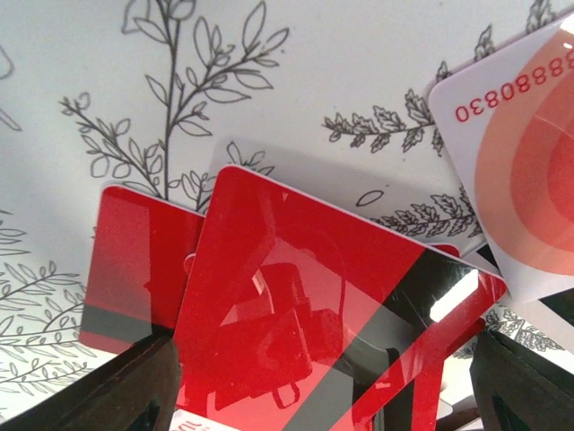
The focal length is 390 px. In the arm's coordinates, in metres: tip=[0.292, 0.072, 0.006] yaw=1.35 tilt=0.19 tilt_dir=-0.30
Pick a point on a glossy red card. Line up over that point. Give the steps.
Glossy red card: pixel (329, 305)
Spot straight below the gripper: (329, 356)
Error right in the picture ~ 0.000 m
Error up in the picture ~ 0.021 m
Picture right, in the arm's axes = (cos(yaw), sin(yaw)) = (cos(1.35), sin(1.35)) = (0.219, 0.976)
Picture up, in the arm's axes = (-sin(yaw), cos(yaw)) = (-0.976, 0.219)
Move = error right * picture right + error up * picture up = 0.000 * (0.219, 0.976) + 0.021 * (-0.976, 0.219) = (-0.020, 0.005) m
Goal = tip + move = (0.292, 0.072) + (-0.020, 0.005) = (0.272, 0.077) m
Distance to move = sqrt((-0.020)**2 + 0.005**2) = 0.021 m
Already lined up (within 0.02 m)? 0.021 >= 0.02, so no
